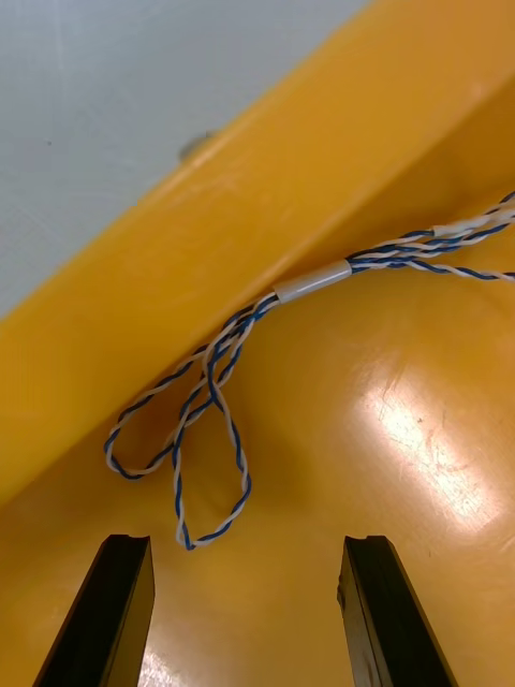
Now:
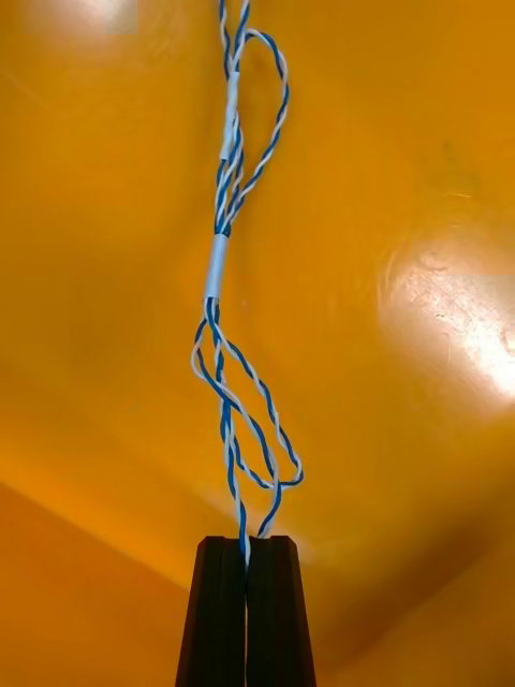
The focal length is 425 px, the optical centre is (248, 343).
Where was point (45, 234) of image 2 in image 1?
[231, 599]
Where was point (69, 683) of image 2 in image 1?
out of view
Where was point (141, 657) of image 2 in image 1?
out of view
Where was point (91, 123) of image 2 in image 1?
[317, 506]
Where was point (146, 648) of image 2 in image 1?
out of view
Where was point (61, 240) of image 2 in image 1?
[246, 607]
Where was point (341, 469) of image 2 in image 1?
out of view
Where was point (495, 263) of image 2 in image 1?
out of view
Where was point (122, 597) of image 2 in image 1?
out of view
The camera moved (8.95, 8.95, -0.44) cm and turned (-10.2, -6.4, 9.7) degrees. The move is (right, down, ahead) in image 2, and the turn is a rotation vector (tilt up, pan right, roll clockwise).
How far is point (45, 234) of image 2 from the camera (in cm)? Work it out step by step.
Same point in image 1: (231, 599)
Lens distortion: small
Without the rotation = (231, 599) rotated by (10.2, 6.4, -9.7) degrees = (312, 502)
Parallax in y = 502 − 234 = 268 px
Pixels from centre = 502 − 343 = 159 px
Depth = (focal length × move down − pixels from centre × move ahead) / parallax = (425 × 8.95 − 159 × (-0.44)) / 268 = (3803.75 − (-69.96)) / 268 = 3873.71 / 268 = 14.5 cm
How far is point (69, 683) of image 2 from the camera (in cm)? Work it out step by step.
Same point in image 1: out of view, so can't triangulate
Depth ≈ 14.1 cm
